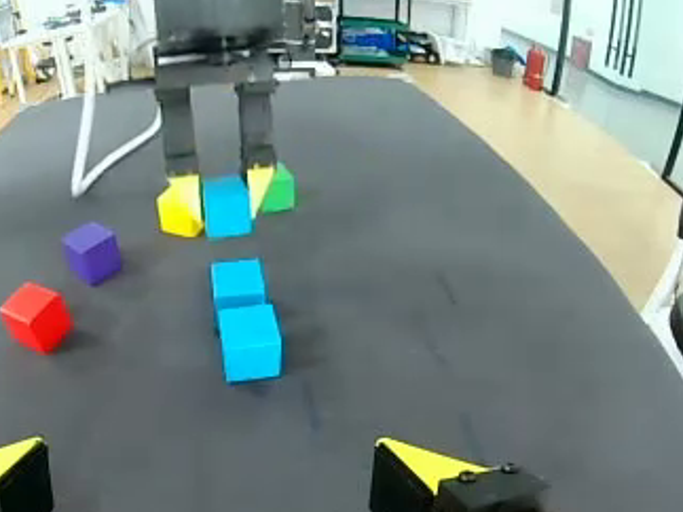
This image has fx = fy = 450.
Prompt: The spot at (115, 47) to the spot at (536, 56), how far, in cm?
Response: 388.2

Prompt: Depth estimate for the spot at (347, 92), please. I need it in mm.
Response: 658

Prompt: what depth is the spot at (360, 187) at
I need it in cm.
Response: 42.2

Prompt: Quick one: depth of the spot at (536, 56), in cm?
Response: 395.0

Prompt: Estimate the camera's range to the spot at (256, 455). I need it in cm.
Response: 20.0

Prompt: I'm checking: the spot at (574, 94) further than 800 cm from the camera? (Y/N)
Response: N

